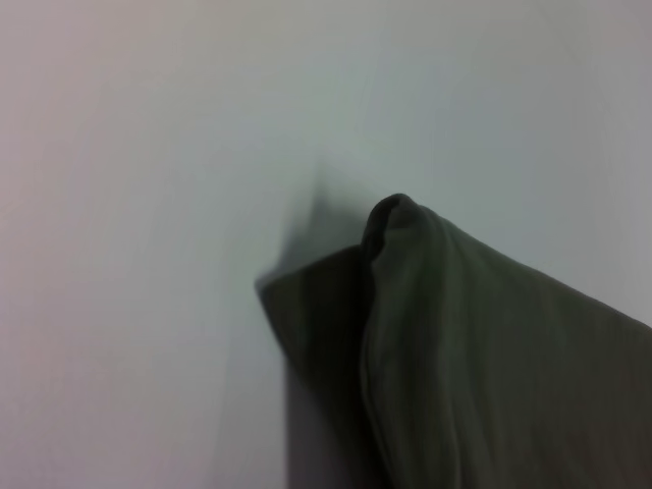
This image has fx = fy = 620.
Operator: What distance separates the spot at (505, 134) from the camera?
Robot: roughly 32.5 centimetres
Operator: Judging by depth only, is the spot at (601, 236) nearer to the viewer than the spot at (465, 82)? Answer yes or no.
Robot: no
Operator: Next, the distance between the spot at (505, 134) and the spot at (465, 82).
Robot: roughly 4.2 centimetres
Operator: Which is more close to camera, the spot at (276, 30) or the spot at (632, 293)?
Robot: the spot at (276, 30)
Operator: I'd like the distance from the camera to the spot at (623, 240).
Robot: roughly 44.7 centimetres
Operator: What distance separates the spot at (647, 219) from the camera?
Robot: roughly 51.1 centimetres
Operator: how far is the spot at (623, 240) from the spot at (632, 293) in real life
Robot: roughly 4.0 centimetres
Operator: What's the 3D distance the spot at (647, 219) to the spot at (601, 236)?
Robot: roughly 13.3 centimetres
